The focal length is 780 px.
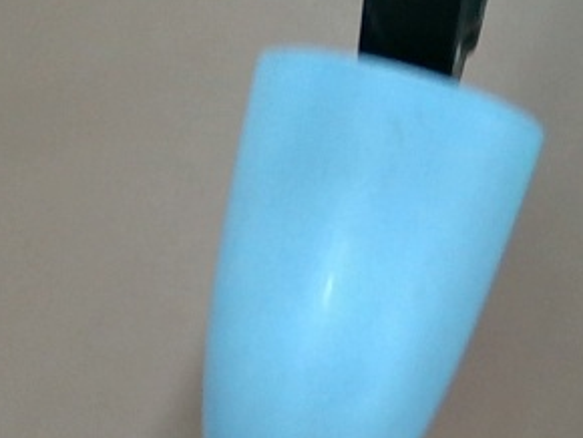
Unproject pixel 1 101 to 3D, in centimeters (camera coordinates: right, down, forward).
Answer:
(-24.8, -9.9, 69.5)

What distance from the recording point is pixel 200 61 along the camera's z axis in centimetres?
71.8

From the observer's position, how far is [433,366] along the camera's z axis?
0.232 metres

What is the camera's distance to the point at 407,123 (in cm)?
21.6

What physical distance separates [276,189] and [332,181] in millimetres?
18

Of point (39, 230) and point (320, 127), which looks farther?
point (39, 230)

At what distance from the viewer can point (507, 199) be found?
0.761 ft

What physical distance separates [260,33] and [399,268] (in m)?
0.546

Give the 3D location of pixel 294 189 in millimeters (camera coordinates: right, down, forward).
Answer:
(1, -8, 224)

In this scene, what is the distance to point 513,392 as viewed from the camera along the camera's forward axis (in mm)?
630

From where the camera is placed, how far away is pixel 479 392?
24.75 inches

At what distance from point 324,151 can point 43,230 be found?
19.17 inches

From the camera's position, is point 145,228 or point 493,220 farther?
point 145,228

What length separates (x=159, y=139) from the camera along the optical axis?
690 millimetres

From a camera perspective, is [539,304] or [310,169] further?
[539,304]

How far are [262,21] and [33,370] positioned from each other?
1.206 feet

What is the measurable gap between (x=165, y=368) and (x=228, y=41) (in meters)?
0.301

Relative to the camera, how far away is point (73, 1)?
0.732m

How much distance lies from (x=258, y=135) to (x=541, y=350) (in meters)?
0.482

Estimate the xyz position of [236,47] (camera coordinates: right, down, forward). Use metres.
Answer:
(-0.049, -0.153, 0.725)

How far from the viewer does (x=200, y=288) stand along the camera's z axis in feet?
2.126
